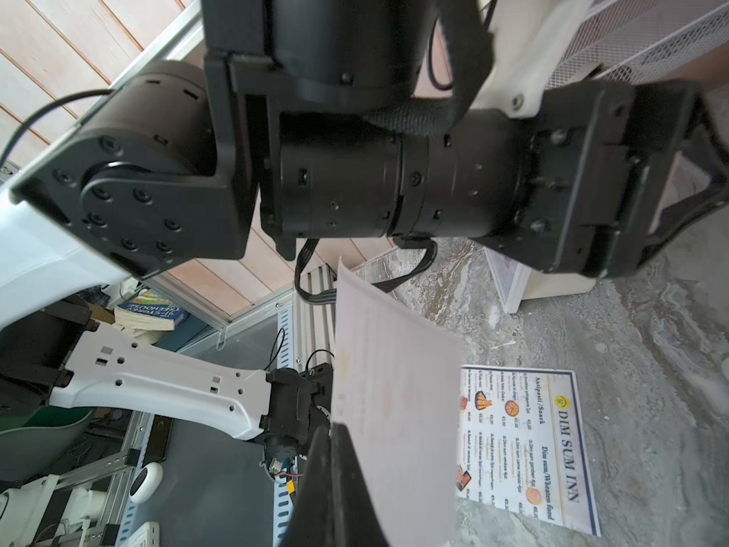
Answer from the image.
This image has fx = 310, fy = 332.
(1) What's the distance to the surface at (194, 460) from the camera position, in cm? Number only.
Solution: 55
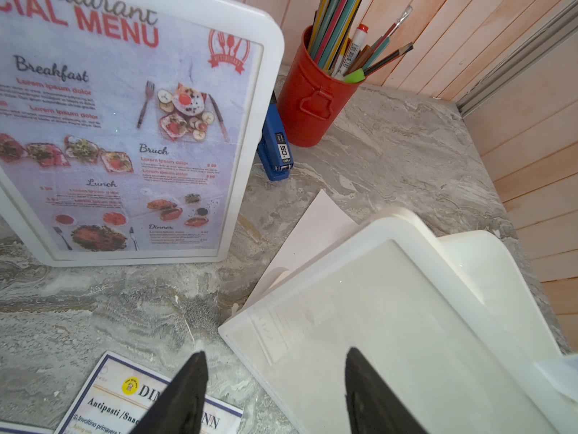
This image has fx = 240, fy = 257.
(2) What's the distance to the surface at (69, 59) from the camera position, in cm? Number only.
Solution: 11
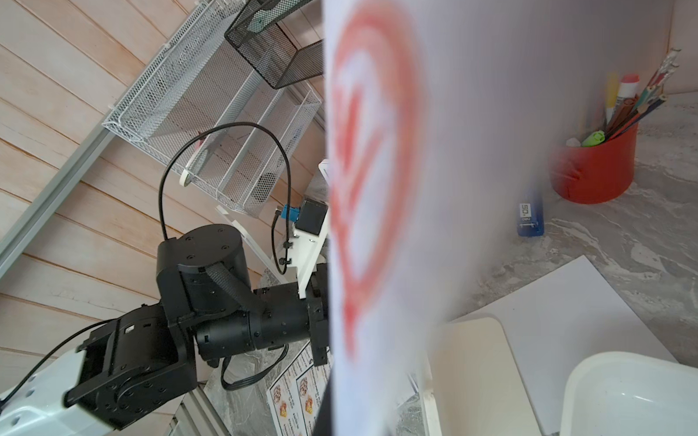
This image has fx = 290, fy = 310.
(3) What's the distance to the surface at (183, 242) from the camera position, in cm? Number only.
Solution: 25
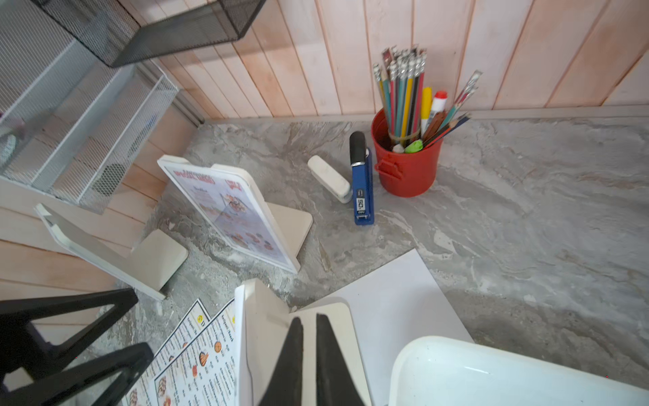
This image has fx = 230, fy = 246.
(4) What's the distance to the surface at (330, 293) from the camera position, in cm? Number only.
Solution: 37
